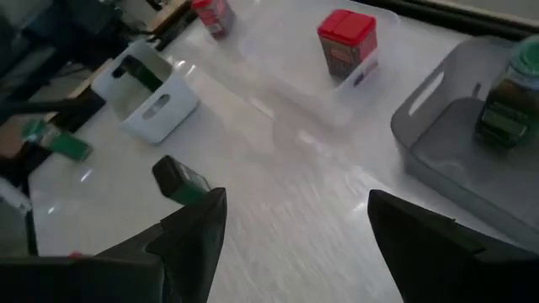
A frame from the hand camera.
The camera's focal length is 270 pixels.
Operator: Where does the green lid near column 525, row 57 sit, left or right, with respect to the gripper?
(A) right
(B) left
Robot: A
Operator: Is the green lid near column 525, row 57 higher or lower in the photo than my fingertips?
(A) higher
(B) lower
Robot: A
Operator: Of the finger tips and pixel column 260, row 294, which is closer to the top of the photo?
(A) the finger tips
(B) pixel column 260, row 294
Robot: A
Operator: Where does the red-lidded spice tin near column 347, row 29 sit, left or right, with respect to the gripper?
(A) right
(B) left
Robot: A
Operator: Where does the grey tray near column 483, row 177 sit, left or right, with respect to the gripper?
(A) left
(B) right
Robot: B
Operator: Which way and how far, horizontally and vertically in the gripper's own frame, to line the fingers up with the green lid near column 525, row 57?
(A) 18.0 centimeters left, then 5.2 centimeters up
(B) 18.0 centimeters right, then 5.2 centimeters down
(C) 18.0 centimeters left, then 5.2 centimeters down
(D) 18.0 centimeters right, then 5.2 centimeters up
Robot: D
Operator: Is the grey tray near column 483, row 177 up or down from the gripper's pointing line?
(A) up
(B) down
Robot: B
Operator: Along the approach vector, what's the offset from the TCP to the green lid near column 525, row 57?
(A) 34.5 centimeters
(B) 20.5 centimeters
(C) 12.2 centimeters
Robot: C
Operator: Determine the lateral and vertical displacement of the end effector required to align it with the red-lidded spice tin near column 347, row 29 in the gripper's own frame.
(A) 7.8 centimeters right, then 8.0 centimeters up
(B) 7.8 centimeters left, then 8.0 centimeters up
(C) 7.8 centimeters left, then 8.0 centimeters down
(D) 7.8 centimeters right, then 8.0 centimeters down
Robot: A
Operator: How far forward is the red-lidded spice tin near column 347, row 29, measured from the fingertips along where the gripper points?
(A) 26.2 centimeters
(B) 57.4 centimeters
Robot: A
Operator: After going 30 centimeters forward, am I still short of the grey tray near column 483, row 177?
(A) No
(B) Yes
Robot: A
